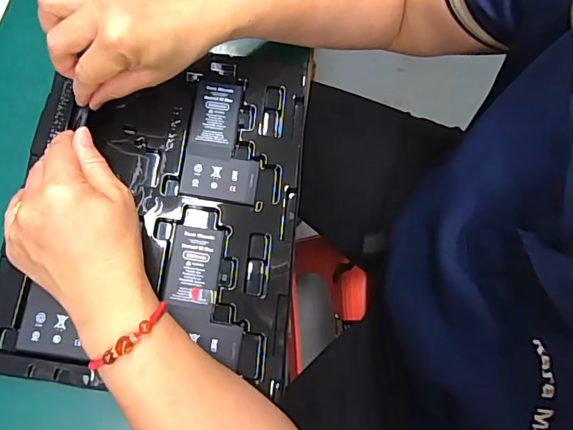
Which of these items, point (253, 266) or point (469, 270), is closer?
point (469, 270)

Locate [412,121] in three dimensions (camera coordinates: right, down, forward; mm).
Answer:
(155, -122, 596)

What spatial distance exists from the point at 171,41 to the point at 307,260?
0.598m

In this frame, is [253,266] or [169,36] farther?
[253,266]

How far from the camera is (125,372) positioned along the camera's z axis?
0.276 meters

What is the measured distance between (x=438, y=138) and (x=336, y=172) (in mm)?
132

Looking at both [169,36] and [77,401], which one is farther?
[77,401]

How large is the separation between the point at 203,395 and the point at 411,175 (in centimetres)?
36.4

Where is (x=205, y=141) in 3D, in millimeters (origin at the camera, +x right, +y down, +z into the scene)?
(-69, -63, 373)

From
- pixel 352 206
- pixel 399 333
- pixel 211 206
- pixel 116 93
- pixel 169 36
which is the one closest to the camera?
pixel 169 36

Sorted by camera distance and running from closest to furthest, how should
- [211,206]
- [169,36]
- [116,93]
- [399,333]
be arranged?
[169,36] → [116,93] → [211,206] → [399,333]

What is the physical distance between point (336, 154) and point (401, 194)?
8.7 centimetres

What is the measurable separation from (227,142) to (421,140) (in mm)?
292

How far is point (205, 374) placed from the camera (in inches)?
11.61

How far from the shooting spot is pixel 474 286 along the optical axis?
31.7 cm

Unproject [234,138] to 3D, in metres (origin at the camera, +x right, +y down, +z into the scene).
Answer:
(-0.045, -0.066, 0.378)

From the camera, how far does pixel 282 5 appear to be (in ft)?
1.082

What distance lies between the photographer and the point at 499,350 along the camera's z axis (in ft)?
0.938

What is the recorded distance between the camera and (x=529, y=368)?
266mm

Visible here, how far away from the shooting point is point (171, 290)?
1.140 ft

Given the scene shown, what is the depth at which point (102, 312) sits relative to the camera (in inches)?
10.77

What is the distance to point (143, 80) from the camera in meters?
0.312

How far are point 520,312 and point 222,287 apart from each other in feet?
0.618
